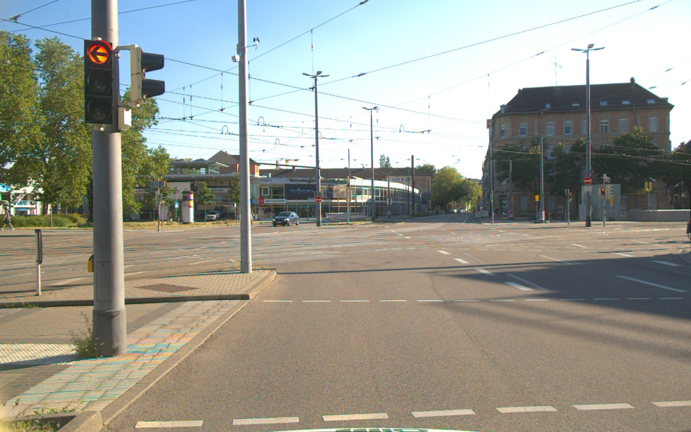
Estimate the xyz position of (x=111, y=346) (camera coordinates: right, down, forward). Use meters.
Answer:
(-2.52, 1.34, 6.09)

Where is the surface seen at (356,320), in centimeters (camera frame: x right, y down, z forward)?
(8, 150, 843)

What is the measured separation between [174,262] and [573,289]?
1135 cm

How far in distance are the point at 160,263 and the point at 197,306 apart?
8514 millimetres

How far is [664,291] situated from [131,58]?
1106 cm

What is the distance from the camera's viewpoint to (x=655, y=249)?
2372cm

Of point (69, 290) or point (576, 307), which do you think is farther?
point (69, 290)

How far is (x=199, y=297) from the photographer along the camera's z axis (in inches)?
395

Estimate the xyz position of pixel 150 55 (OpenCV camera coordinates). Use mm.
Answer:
(-2151, -1595, 6218)

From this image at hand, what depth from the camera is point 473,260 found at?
1874 cm

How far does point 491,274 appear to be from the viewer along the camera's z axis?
15.1 meters

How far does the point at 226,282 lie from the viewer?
11.7 metres

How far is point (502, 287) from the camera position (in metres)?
12.7

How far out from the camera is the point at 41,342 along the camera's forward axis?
6.96 m

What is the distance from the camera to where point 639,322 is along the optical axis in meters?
8.50

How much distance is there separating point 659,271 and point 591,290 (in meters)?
5.27

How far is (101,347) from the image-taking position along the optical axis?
6.05 m

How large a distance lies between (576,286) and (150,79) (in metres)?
10.2

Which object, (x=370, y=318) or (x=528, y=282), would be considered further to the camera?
(x=528, y=282)

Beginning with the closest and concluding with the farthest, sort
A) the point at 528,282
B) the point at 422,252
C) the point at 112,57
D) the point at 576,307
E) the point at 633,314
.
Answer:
the point at 112,57
the point at 633,314
the point at 576,307
the point at 528,282
the point at 422,252

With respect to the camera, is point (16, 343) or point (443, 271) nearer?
point (16, 343)

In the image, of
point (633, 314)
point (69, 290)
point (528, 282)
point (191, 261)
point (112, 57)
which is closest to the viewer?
point (112, 57)

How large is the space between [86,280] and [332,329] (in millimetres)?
8009
